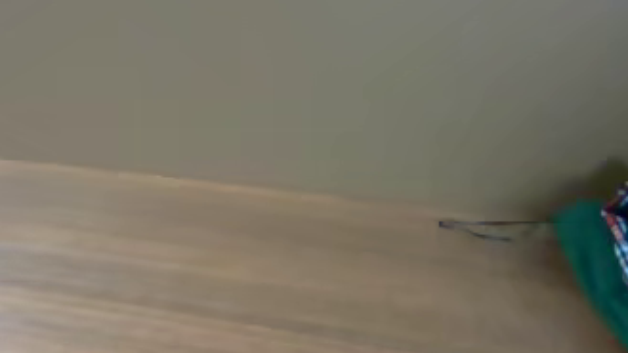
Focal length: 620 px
closer to camera (the point at column 355, row 241 vs the point at column 394, row 193)	The point at column 355, row 241.
the point at column 378, row 56 or the point at column 71, row 336 in front	The point at column 71, row 336.
d(the point at column 71, row 336, the point at column 569, row 6)	47 cm.
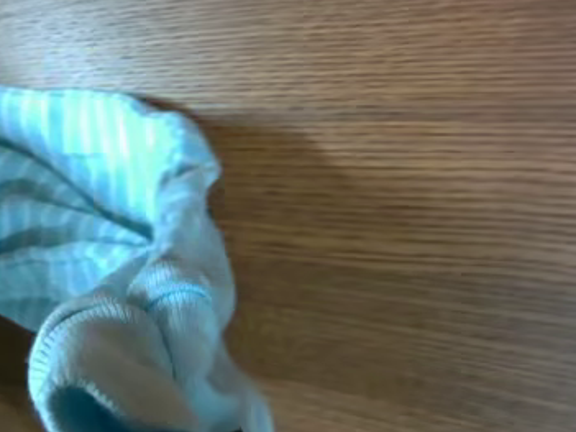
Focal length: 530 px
d(the point at column 550, row 189, the point at column 17, row 110)	20 cm.
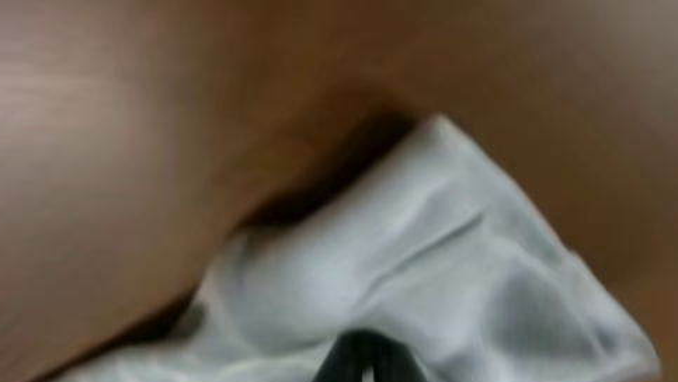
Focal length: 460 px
d(the point at column 190, row 165, the point at column 273, row 377)	5 cm.
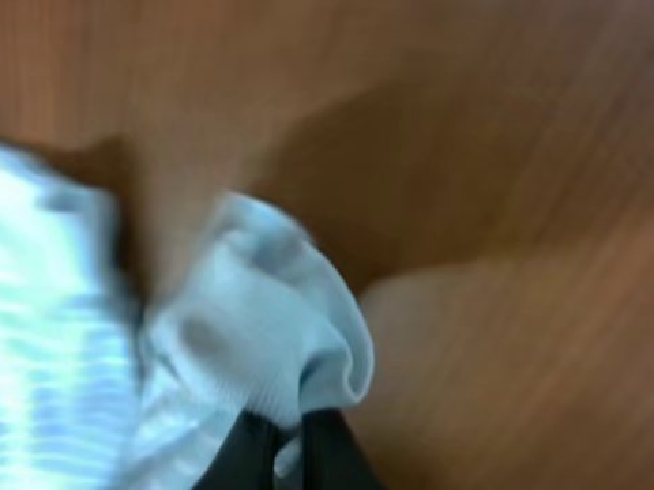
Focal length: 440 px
d(the point at column 124, row 22, the point at column 131, row 260)	7 cm.
